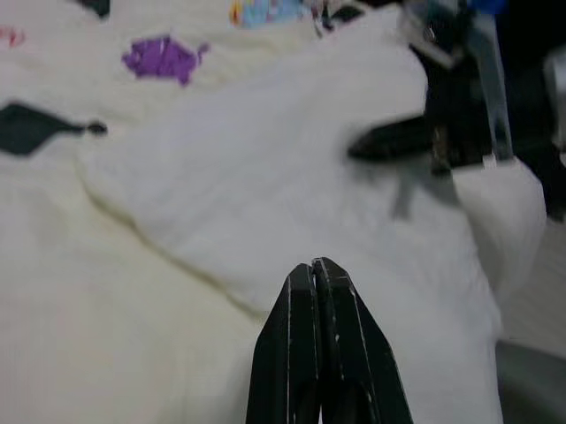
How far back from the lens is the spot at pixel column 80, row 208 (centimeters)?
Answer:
roughly 29.0 cm
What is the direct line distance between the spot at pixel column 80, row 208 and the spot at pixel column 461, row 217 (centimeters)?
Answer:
roughly 31.7 cm
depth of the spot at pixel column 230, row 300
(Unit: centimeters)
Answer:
roughly 25.4 cm
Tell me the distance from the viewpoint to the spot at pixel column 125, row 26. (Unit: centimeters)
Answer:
roughly 50.7 cm
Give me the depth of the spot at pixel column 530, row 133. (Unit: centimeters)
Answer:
roughly 21.2 cm
